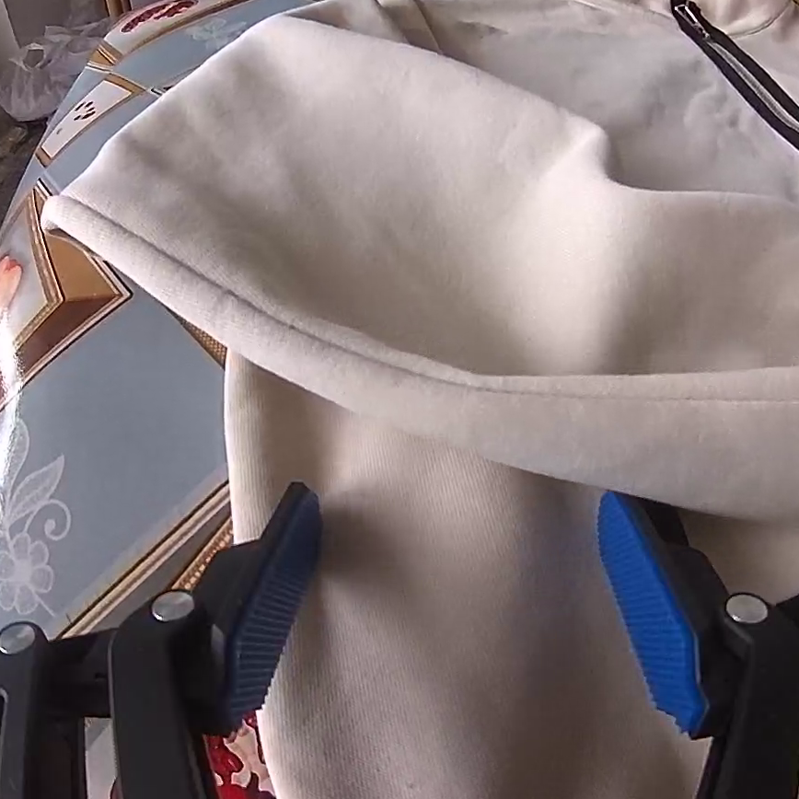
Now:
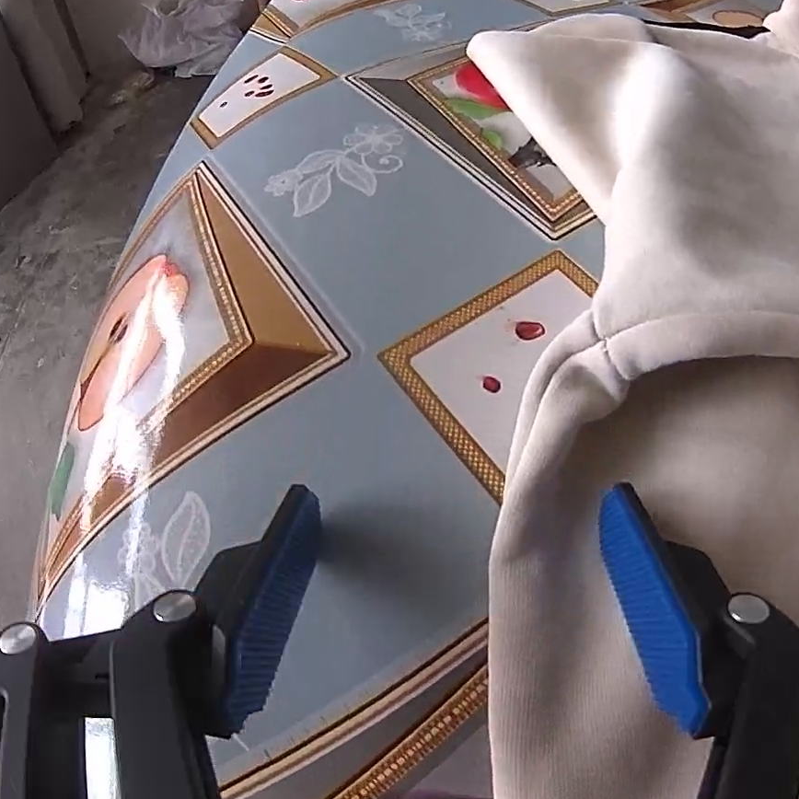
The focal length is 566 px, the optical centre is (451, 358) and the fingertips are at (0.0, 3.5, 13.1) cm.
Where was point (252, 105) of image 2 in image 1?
[78, 126]
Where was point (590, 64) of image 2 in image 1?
[343, 40]
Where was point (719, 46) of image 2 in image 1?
[494, 3]
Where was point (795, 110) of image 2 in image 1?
[561, 44]
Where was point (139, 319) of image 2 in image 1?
out of view
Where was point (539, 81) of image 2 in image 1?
[295, 63]
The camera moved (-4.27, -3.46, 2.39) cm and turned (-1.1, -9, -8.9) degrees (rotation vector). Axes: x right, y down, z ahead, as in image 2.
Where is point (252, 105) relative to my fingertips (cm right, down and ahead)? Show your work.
Match in image 1: (78, 126)
Lens distortion: too large to triangulate
Estimated depth ≈ 21.8 cm
Right of the camera ≈ -8.7 cm
Down from the camera ≈ -11.0 cm
Offset = (right, down, depth) - fingertips = (-8.7, -11.0, 21.8) - (0.0, 3.5, 13.1) = (-8.7, -14.5, 8.7) cm
Between the fingers? no
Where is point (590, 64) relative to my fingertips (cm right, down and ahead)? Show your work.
Match in image 1: (343, 40)
Lens distortion: too large to triangulate
Estimated depth ≈ 19.0 cm
Right of the camera ≈ 5.3 cm
Down from the camera ≈ -11.2 cm
Offset = (right, down, depth) - fingertips = (5.3, -11.2, 19.0) - (0.0, 3.5, 13.1) = (5.3, -14.7, 5.9) cm
Between the fingers? no
